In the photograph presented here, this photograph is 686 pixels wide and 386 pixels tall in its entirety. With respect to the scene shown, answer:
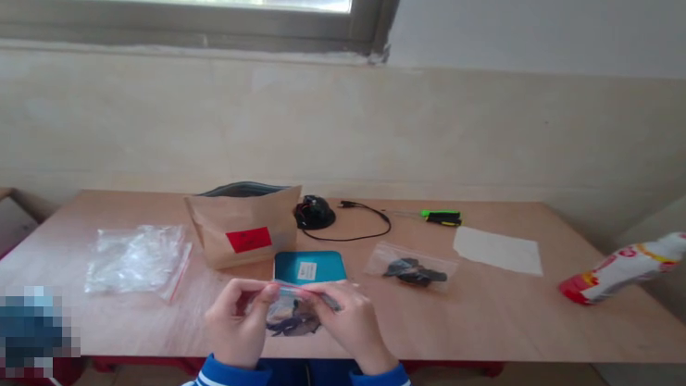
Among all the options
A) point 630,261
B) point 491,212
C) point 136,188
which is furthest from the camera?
point 491,212

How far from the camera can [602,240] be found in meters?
0.964

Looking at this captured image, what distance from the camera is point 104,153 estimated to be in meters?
0.646

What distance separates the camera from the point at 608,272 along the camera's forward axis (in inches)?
19.73

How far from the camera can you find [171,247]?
0.527 metres

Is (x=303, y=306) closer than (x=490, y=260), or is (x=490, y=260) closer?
(x=303, y=306)

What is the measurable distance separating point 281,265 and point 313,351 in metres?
0.209

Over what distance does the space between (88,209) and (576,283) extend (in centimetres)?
101.3

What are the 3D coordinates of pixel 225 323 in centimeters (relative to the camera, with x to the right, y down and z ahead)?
(-10.6, 15.6, 23.2)

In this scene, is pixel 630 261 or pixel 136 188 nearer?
pixel 630 261

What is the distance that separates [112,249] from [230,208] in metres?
0.315

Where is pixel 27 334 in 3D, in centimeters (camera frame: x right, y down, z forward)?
(-46.2, 26.8, 33.3)

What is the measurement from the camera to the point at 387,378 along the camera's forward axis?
0.844 ft

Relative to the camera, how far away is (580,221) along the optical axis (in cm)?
90.8

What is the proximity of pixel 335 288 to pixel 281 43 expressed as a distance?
0.550m

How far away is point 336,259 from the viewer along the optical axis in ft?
1.811

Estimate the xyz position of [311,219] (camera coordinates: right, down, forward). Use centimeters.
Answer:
(-7.4, 8.4, 68.2)

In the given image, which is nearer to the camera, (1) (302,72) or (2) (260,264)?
(2) (260,264)

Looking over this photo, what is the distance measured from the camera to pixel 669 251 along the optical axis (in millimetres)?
454

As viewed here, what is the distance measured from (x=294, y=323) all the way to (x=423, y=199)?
0.594 metres

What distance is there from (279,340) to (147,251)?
0.339 metres

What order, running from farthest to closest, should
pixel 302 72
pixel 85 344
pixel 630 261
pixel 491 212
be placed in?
pixel 491 212 → pixel 302 72 → pixel 630 261 → pixel 85 344

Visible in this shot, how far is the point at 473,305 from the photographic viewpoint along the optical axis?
512 mm
